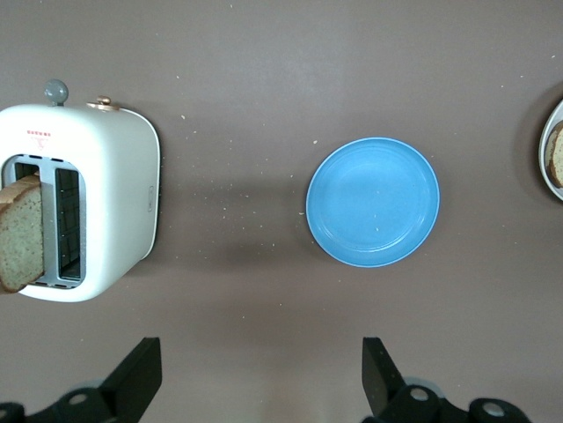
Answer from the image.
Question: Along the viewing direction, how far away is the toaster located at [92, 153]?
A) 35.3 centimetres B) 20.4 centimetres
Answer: A

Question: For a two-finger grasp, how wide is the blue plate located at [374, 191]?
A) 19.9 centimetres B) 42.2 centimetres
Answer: A

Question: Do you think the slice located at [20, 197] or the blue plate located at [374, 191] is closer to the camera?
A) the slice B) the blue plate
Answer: A

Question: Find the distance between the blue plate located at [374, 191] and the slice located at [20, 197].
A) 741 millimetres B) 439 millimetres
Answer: B

